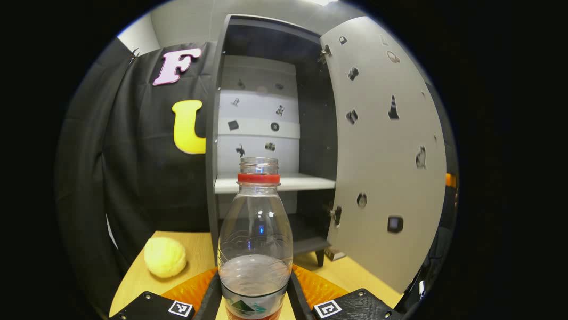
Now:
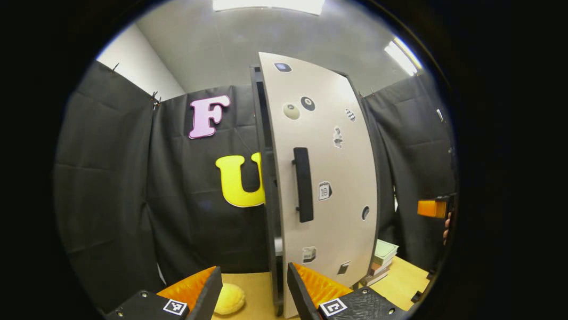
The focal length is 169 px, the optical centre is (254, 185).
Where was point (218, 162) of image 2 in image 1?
[174, 107]
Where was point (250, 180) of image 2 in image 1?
[202, 125]
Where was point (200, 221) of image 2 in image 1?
[148, 169]
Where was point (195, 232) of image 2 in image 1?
[142, 182]
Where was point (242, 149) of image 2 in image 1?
[201, 95]
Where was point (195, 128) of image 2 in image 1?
[161, 75]
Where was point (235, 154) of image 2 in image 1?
[193, 99]
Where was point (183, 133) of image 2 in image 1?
[148, 80]
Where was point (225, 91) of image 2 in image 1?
[199, 45]
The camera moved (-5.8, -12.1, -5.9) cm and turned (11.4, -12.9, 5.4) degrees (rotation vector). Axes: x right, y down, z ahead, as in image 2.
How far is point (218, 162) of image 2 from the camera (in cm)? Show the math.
In image 1: (174, 107)
Lens distortion: too large to triangulate
Depth by eye ≈ 93.4 cm
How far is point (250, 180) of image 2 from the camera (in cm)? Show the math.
In image 1: (202, 125)
Lens distortion: too large to triangulate
Depth by eye ≈ 89.2 cm
